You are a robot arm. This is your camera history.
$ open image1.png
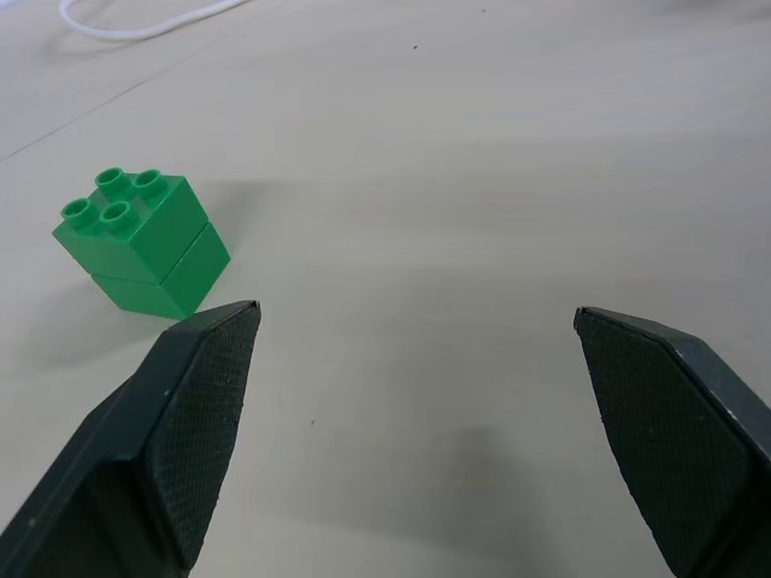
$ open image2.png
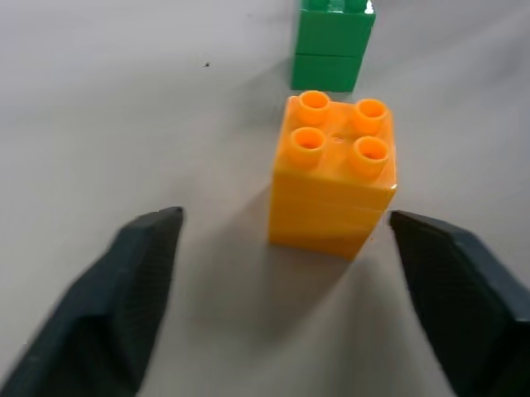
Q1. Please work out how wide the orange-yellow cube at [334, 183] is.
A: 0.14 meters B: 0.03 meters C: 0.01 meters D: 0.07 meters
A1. B

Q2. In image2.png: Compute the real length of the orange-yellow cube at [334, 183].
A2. 0.05 meters

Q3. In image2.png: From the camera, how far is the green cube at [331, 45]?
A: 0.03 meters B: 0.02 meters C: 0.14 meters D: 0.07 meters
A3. C

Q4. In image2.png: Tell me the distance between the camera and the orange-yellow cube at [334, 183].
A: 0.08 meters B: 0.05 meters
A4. A

